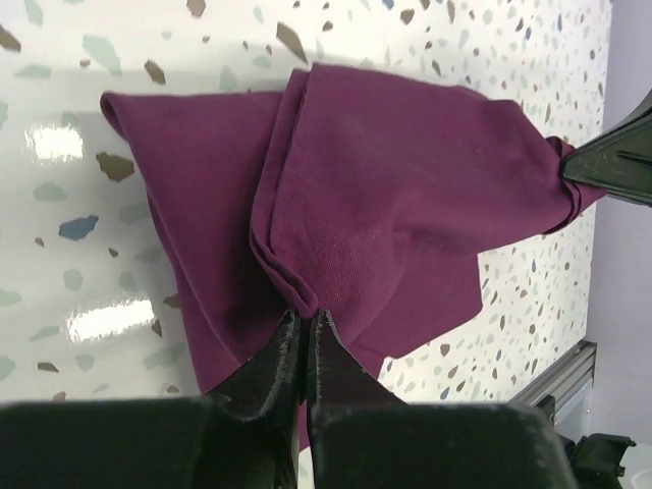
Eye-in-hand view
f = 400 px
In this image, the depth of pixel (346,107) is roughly 9.6 inches.
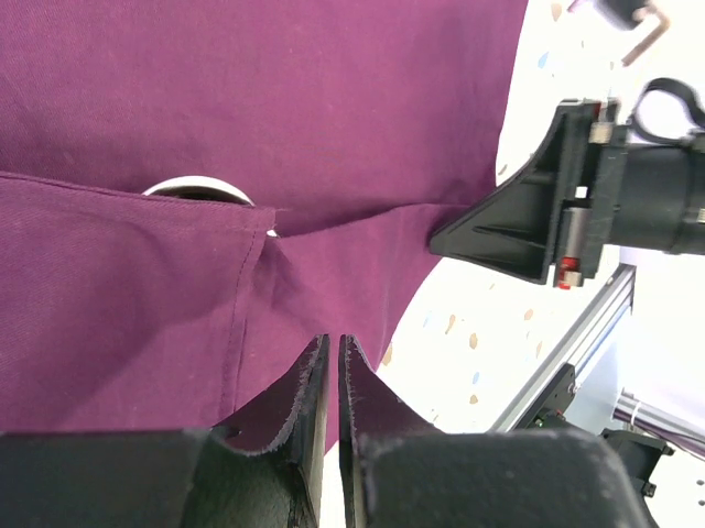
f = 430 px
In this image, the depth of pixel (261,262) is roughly 7.2 inches.
